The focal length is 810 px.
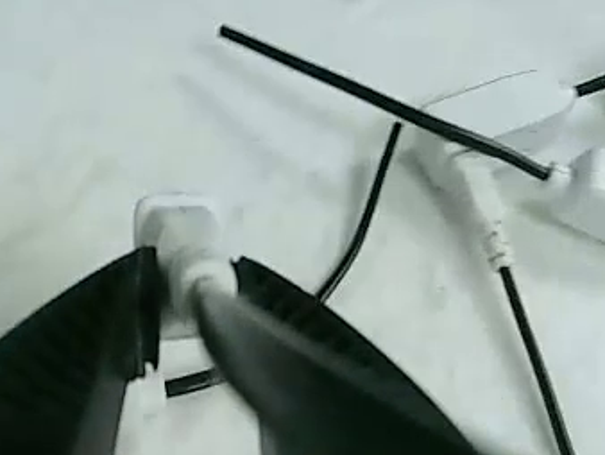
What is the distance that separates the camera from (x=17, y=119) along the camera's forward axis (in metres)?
0.297

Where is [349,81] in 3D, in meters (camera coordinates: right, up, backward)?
(0.018, 0.054, -0.304)

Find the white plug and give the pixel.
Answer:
[174, 215]

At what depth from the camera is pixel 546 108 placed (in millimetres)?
298

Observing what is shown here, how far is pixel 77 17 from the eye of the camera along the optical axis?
0.329m

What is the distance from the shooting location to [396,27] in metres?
0.339

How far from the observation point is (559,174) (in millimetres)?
282

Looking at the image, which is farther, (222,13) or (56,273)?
(222,13)

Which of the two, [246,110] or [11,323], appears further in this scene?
[246,110]

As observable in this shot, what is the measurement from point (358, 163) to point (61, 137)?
11.0cm

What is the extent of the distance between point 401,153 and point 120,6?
0.135m

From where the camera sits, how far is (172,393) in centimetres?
24.7

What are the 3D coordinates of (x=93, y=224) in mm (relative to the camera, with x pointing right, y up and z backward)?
(-71, 1, -274)

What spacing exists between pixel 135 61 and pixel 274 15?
6.3cm

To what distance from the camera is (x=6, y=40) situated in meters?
0.319

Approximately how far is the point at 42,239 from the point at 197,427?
0.083 meters

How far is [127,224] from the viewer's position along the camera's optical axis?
0.275 metres

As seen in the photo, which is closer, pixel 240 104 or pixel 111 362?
pixel 111 362
